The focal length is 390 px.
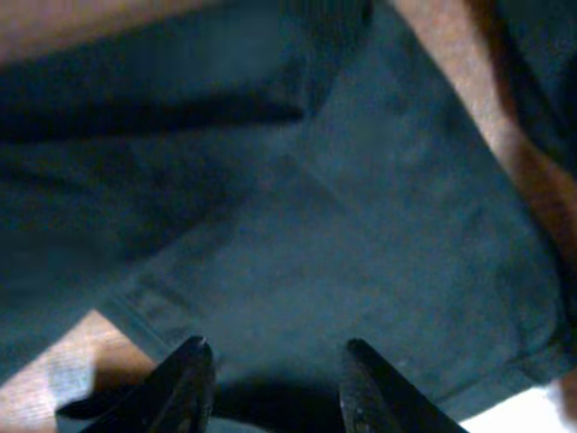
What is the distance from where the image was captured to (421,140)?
0.139 meters

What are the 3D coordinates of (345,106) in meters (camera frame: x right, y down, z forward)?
(0.020, -0.038, 0.136)

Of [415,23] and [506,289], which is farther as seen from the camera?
[506,289]

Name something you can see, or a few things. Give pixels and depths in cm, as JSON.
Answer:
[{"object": "trouser leg", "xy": [351, 217], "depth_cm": 14.6}]

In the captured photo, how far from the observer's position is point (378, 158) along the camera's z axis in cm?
14.1

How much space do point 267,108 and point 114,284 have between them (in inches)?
3.38

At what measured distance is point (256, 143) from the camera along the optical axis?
13.6cm

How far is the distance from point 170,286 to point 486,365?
131 mm

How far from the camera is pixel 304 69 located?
0.432 feet

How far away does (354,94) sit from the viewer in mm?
135

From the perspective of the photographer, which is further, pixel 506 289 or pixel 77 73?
pixel 506 289

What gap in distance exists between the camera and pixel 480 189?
0.143m

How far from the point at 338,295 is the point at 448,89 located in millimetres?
84

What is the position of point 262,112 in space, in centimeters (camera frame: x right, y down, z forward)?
(-0.9, -3.6, 13.4)

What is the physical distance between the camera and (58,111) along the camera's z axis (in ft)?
0.436

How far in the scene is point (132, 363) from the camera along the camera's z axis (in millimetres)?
162

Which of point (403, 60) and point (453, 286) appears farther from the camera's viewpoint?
point (453, 286)
